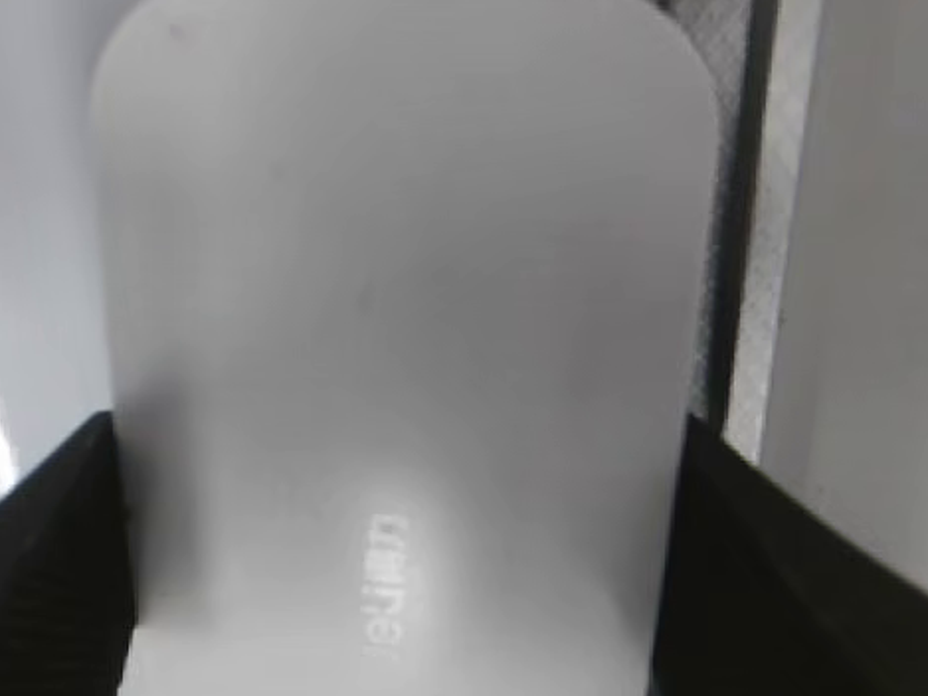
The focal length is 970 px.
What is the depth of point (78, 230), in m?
0.13
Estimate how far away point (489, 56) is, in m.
0.09
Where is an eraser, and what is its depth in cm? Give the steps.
Pixel: (392, 230)
Edges: (115, 375), (691, 375)
Apparent size = 691 - 115 = 576 px
Physical size: about 6.0 cm
Depth = focal length * physical size / apparent size = 970 * 6.0 / 576 = 10.1 cm
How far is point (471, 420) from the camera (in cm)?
10.2
